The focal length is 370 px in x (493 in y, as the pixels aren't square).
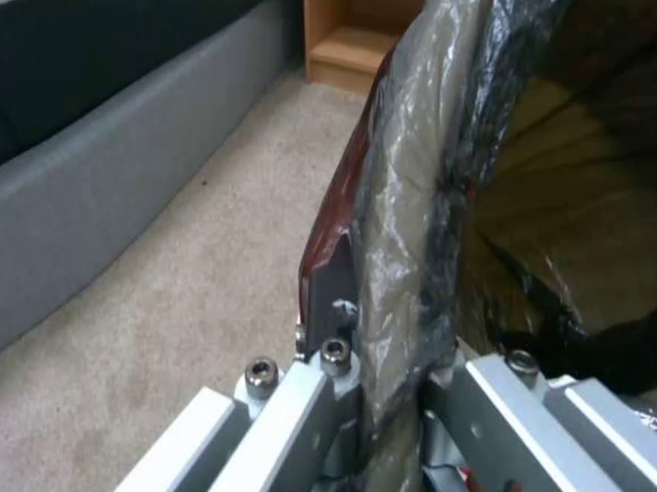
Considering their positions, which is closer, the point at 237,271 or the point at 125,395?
the point at 125,395

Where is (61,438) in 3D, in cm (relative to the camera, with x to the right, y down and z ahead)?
(-34.8, 18.8, 46.2)

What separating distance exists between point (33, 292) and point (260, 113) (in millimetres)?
588

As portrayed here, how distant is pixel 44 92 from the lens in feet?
1.609

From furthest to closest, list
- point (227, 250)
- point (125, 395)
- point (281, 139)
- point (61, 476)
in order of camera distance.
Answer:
point (281, 139) → point (227, 250) → point (125, 395) → point (61, 476)

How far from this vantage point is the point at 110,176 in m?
0.588

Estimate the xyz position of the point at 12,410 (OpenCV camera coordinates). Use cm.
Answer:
(-43.3, 16.9, 48.4)

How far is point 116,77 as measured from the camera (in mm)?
578

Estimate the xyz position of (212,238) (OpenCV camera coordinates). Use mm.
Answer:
(-217, -9, 683)

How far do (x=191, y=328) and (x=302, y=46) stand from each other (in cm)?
81.4

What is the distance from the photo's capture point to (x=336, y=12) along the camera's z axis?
3.554ft

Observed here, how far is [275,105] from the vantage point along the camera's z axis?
0.980 metres

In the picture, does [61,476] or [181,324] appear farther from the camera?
[181,324]

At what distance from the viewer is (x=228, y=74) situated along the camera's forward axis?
818 millimetres

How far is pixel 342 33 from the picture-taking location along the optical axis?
109.3 cm

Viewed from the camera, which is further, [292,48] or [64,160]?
[292,48]

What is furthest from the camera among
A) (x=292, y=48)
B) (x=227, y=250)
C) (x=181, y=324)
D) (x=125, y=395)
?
(x=292, y=48)

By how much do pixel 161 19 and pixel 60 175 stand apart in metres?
0.258

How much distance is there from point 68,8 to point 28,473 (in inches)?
17.86

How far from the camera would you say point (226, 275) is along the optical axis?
629 mm

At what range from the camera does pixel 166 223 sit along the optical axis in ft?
2.324

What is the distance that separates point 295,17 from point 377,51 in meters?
0.255

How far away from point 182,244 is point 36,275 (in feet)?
0.729
